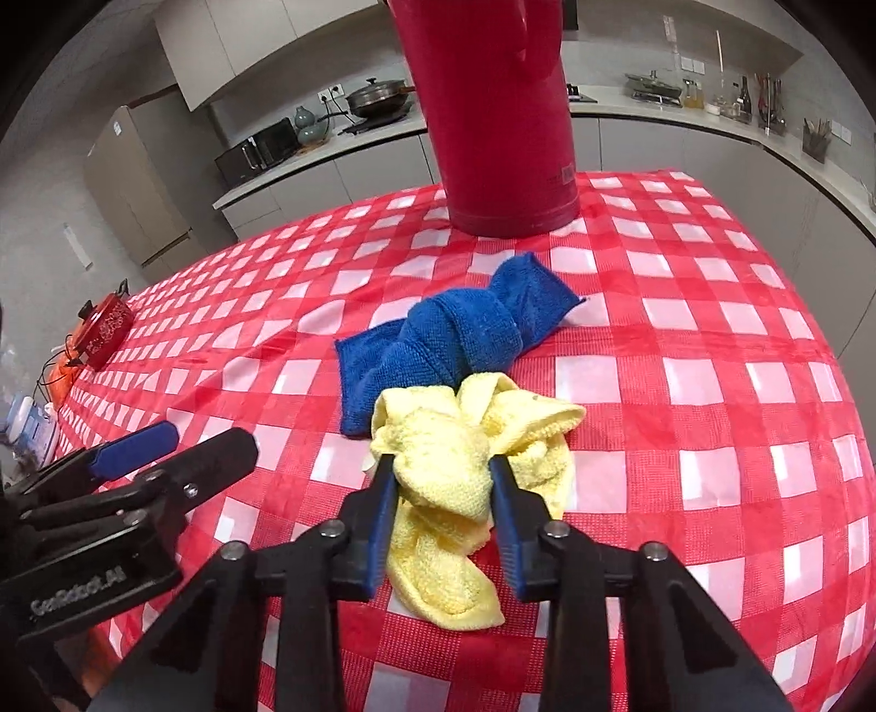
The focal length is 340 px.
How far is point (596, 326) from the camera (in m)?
0.18
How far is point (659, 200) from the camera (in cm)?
26.1
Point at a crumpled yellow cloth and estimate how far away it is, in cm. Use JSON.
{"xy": [466, 438], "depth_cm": 11.1}
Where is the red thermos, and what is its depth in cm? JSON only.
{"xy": [493, 121], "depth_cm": 18.9}
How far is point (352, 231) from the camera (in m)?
0.35
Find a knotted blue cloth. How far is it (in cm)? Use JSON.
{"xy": [455, 334], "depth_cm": 15.1}
